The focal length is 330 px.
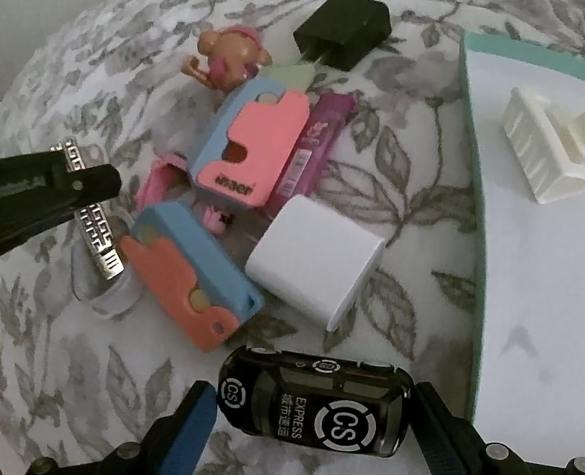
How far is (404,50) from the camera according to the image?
17.5cm

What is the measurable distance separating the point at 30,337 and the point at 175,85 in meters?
0.223

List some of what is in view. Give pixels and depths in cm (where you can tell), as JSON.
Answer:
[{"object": "white cube", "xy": [317, 259], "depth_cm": 11.8}, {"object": "black charger", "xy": [343, 31], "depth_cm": 15.9}, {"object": "purple pack", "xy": [314, 148], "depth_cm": 15.3}, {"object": "black toy car", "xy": [314, 410], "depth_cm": 8.8}, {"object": "teal-rimmed white tray", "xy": [476, 253]}]

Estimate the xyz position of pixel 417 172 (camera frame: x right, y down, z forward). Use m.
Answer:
(0.058, -0.033, 0.146)

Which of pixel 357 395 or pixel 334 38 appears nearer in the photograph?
pixel 357 395

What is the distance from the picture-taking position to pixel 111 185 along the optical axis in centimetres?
14.5

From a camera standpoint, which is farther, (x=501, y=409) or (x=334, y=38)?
(x=334, y=38)

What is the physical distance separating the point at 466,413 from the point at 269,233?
0.359ft

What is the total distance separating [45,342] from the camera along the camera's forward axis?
18.1 cm

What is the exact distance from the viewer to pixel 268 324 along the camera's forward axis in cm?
14.1

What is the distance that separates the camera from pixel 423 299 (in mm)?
127

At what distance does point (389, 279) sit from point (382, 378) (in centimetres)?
5.1

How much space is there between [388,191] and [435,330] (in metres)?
0.066

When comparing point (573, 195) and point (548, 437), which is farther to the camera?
point (573, 195)

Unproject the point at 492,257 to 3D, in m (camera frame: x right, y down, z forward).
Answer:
(0.085, 0.005, 0.121)

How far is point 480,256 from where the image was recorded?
0.112 metres

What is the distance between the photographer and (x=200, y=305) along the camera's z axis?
0.129 metres

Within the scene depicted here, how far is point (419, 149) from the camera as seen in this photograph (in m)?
0.150
